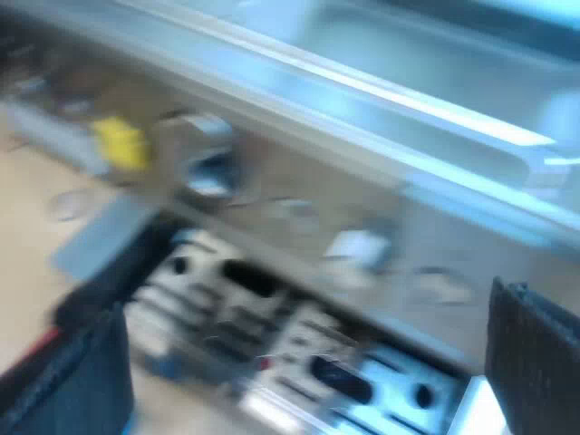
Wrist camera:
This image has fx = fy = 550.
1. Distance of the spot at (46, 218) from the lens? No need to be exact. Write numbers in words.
five hundred seventy-six millimetres
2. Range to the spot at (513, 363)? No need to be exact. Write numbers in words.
one hundred millimetres
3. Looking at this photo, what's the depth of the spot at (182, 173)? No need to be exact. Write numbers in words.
two hundred forty-three millimetres
